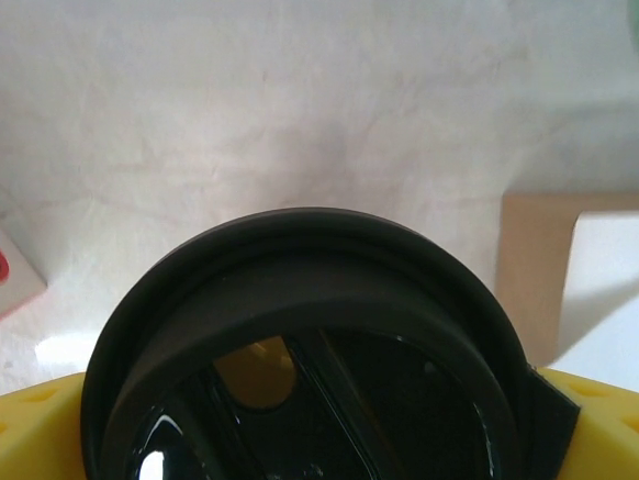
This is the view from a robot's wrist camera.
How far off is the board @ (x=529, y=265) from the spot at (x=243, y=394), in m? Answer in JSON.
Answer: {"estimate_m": 0.143}
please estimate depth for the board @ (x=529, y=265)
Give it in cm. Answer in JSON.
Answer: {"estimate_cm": 17.9}
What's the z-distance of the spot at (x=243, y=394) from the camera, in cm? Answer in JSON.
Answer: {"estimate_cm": 7.9}
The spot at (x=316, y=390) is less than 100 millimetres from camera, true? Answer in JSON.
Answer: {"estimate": true}
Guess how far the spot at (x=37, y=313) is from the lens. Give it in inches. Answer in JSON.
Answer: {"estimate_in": 8.4}
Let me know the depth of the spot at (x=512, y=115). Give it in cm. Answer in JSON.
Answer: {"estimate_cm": 19.7}
